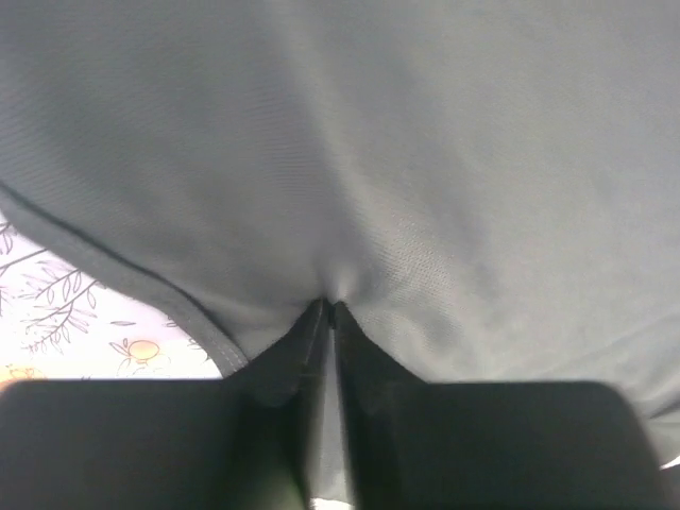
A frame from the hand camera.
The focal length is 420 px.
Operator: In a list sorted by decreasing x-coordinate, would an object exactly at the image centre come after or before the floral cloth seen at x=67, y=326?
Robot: before
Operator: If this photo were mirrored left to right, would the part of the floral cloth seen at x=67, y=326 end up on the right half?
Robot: yes
